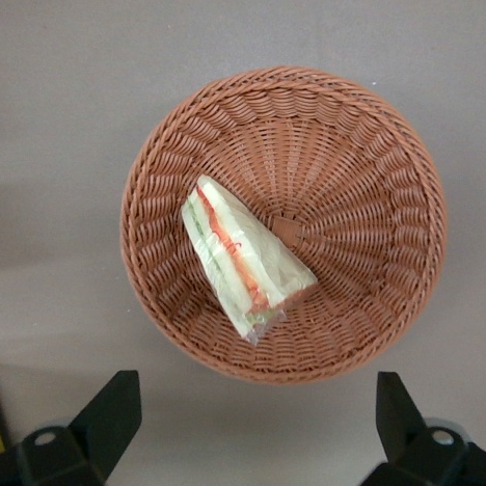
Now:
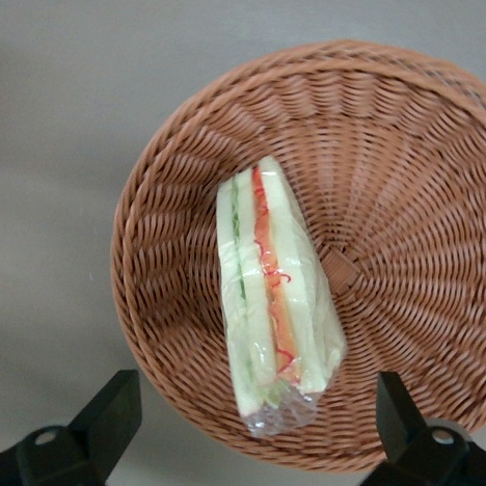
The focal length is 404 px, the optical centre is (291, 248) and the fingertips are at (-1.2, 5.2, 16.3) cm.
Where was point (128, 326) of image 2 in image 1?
[163, 326]
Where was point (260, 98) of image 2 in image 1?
[176, 141]
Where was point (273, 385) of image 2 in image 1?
[253, 310]
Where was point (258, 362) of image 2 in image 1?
[239, 300]
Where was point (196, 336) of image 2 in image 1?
[215, 318]
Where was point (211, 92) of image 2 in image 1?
[144, 153]
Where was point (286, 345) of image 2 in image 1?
[251, 283]
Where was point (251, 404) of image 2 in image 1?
[245, 327]
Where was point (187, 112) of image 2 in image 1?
[136, 172]
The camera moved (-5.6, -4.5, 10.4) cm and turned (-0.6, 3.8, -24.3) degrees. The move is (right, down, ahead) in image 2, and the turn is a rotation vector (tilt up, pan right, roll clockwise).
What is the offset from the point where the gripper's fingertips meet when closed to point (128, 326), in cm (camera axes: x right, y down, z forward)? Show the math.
In image 1: (163, 326)
Lens distortion: small
Corrected for the turn = (163, 326) rotated by (0.6, -3.8, 24.3) degrees = (113, 257)
Disparity in y = 257 - 326 = -69 px
Pixels from centre = 257 - 248 = 9 px
Depth = (focal length * move down - pixels from centre * move ahead) / disparity = (404 * (-4.5) - 9 * 10.4) / (-69) = (-1818 - 93.6) / (-69) = -1911.6 / (-69) = 27.7 cm
Right of the camera = (x - centre x) * depth / focal length = (128 - 291) * 27.7 / 404 = -11.2 cm
Down from the camera = (y - centre y) * depth / focal length = (326 - 248) * 27.7 / 404 = 5.3 cm
Offset = (right, down, depth) - fingertips = (-11.2, 5.3, 27.7) - (-1.2, 5.2, 16.3) = (-10.0, 0.1, 11.4) cm
Would the fingertips close on that exact spot? no
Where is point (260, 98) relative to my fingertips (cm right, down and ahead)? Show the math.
In image 1: (176, 141)
Lens distortion: small
Corrected for the turn = (176, 141) rotated by (0.6, -3.8, 24.3) degrees = (204, 90)
Disparity in x = 204 - 260 = -56 px
Pixels from centre = 204 - 291 = -87 px
Depth = (focal length * move right - pixels from centre * move ahead) / disparity = (404 * (-5.6) - (-87) * 10.4) / (-56) = (-2262.4 - (-904.8)) / (-56) = -1357.6 / (-56) = 24.2 cm
Right of the camera = (x - centre x) * depth / focal length = (260 - 291) * 24.2 / 404 = -1.9 cm
Down from the camera = (y - centre y) * depth / focal length = (98 - 248) * 24.2 / 404 = -9.0 cm
Offset = (right, down, depth) - fingertips = (-1.9, -9.0, 24.2) - (-1.2, 5.2, 16.3) = (-0.7, -14.2, 7.9) cm
Would the fingertips close on that exact spot? no
